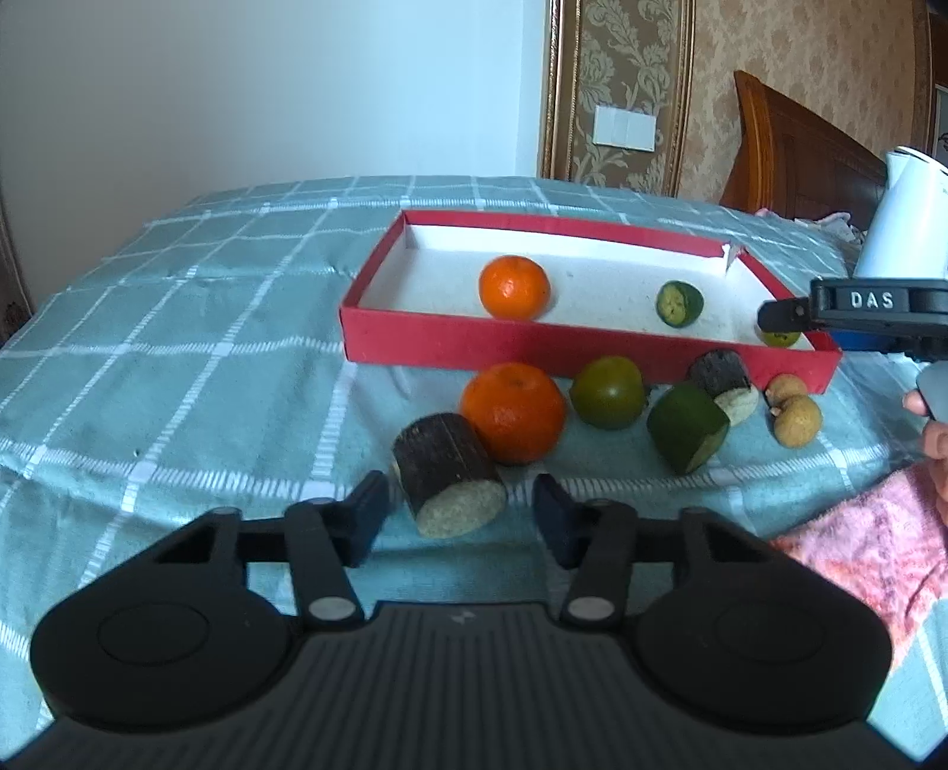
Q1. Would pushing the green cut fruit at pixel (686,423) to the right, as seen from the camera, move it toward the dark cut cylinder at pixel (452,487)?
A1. No.

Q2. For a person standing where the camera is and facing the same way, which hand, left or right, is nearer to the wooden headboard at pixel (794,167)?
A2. Right.

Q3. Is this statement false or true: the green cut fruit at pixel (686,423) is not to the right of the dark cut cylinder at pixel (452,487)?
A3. False.

